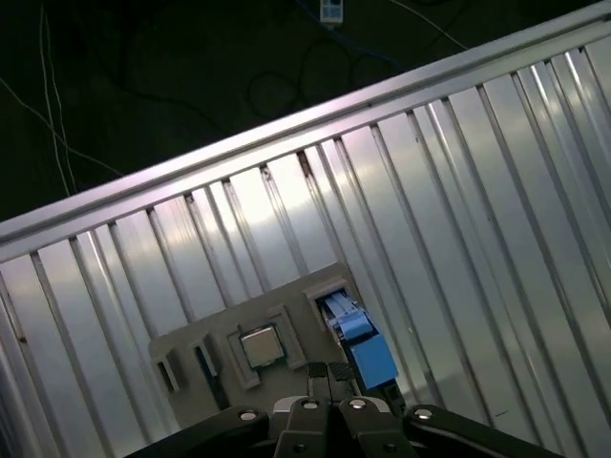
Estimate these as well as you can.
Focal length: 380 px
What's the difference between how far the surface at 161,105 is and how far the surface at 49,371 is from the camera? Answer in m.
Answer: 0.837
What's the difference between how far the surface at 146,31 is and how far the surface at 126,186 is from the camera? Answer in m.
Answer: 0.831
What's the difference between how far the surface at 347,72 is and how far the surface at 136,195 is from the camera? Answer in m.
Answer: 0.859
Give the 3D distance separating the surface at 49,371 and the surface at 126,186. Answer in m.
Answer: 0.196
